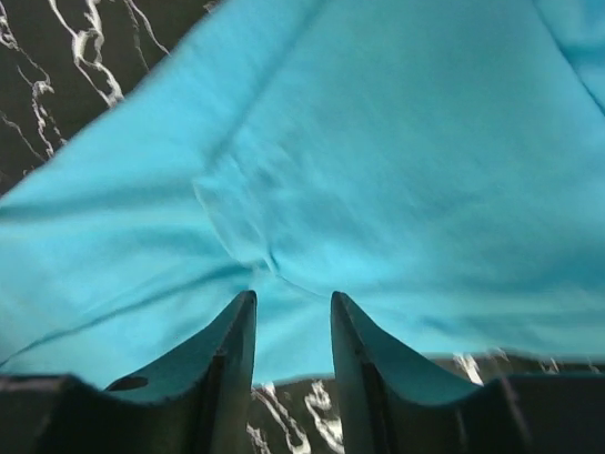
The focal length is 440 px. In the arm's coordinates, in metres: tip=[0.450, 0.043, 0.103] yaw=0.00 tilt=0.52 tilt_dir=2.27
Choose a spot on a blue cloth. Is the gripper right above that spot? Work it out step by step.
Blue cloth: at (420, 145)
Spot straight below the gripper: (350, 214)
Offset right in the picture: about 0.030 m
Offset up in the picture: about 0.036 m
Picture right, in the arm's axes = (cos(yaw), sin(yaw)) = (cos(0.00), sin(0.00)) = (1.000, 0.000)
Picture up, in the arm's axes = (-sin(yaw), cos(yaw)) = (0.000, 1.000)
Move = offset right * picture right + offset up * picture up = 0.030 * (1.000, 0.000) + 0.036 * (0.000, 1.000) = (0.030, 0.036) m
New position = tip + move = (0.450, 0.043) + (0.030, 0.036) = (0.480, 0.079) m
Length of the move = sqrt(0.030^2 + 0.036^2) = 0.047 m
Lined up (within 0.02 m)? 0.047 >= 0.02, so no
